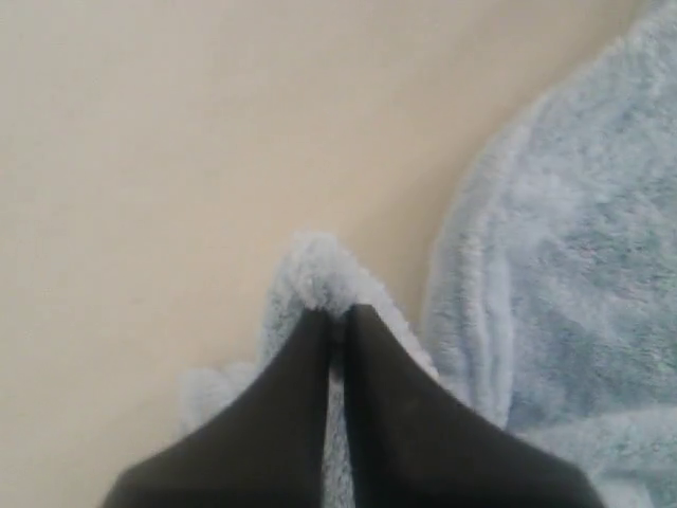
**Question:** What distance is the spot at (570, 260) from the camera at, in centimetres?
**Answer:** 18.0

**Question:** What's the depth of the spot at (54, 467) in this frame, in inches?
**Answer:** 11.2

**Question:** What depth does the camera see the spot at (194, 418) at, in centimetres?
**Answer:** 24.3

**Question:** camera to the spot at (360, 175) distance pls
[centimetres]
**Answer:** 21.2

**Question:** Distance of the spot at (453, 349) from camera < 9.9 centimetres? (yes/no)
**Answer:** no

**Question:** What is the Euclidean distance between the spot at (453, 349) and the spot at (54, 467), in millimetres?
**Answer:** 235

